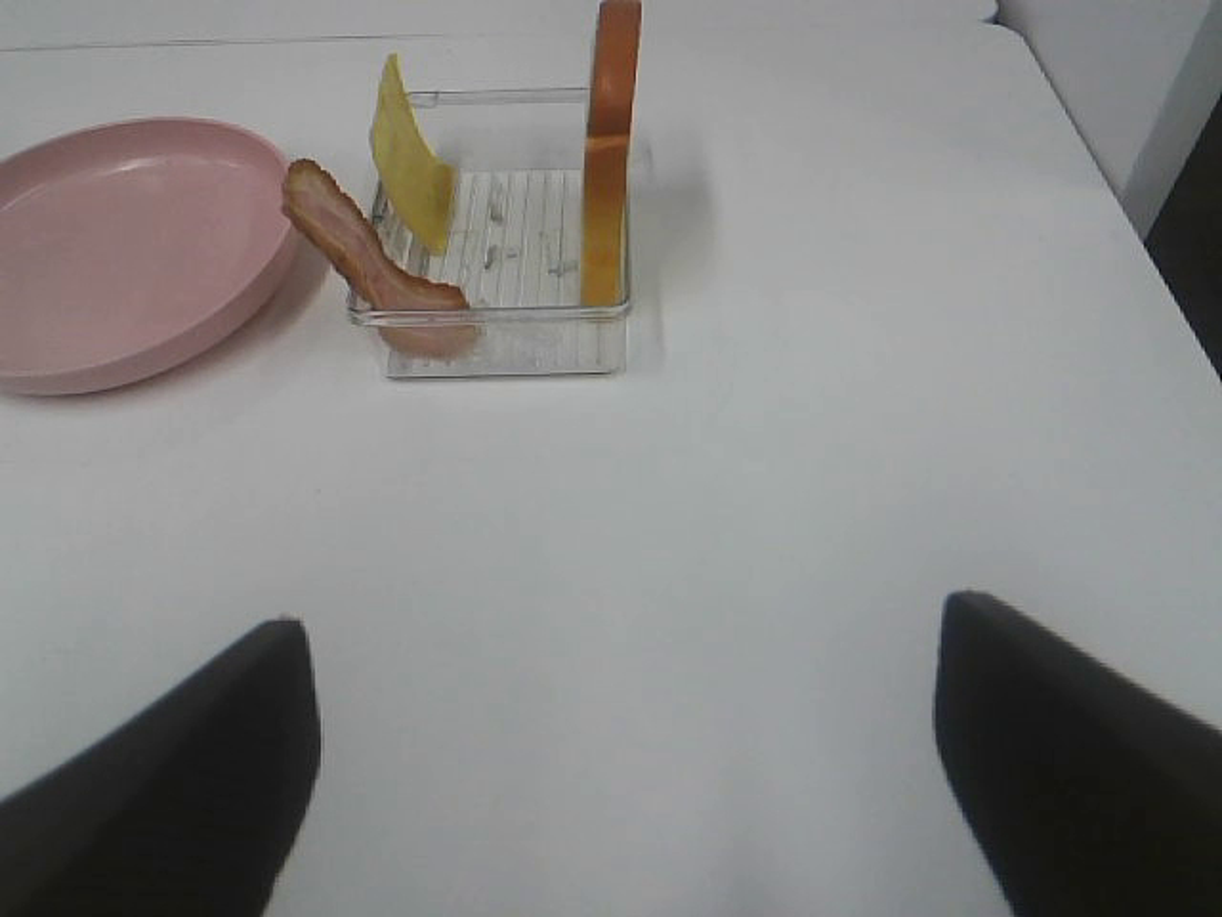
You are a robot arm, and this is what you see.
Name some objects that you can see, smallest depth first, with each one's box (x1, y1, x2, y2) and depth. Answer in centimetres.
1. yellow chip: [370, 53, 454, 254], 53.3 cm
2. pink plate: [0, 118, 296, 394], 53.8 cm
3. clear plastic basket: [348, 88, 630, 378], 54.1 cm

